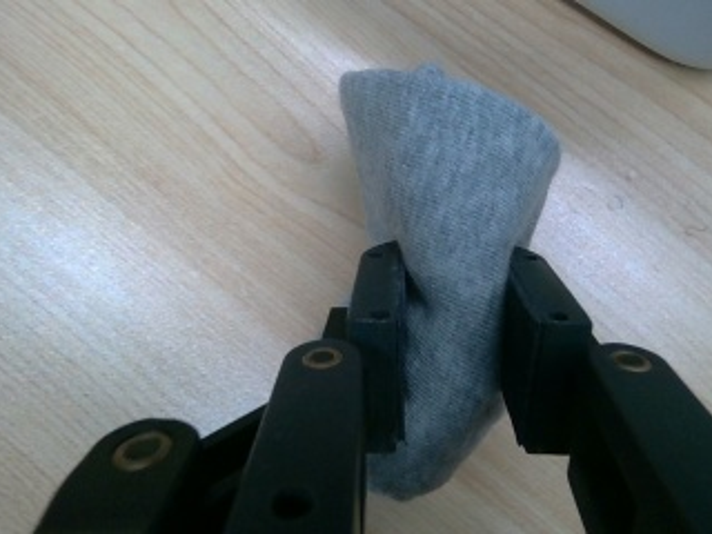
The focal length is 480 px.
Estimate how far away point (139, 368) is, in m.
0.12
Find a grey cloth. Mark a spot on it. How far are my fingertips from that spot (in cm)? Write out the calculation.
Where the fingertips would meet: at (446, 304), depth: about 11.2 cm
Grey cloth: at (457, 152), depth: about 8.5 cm
Forward = object depth - fingertip depth = 8.5 - 11.2 = -2.7 cm
Right of the fingertips: about 0.0 cm
Down from the fingertips: about -2.9 cm
Straight-line distance = sqrt(forward^2 + right^2 + down^2) = sqrt((-2.7)^2 + 0.0^2 + (-2.9)^2) = 4.0 cm
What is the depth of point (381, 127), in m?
0.09
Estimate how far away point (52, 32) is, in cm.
12.6
